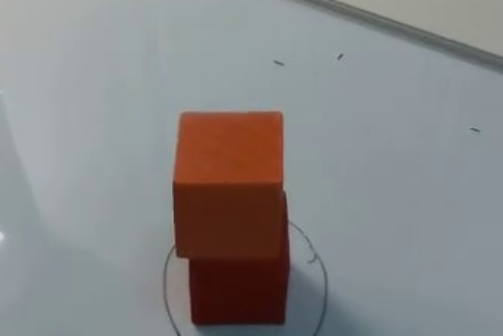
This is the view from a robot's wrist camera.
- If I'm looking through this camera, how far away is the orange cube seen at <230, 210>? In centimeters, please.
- 41.4 centimeters.
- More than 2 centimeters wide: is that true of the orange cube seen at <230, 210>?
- Yes.
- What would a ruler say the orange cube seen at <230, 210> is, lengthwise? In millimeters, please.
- 67 millimeters.
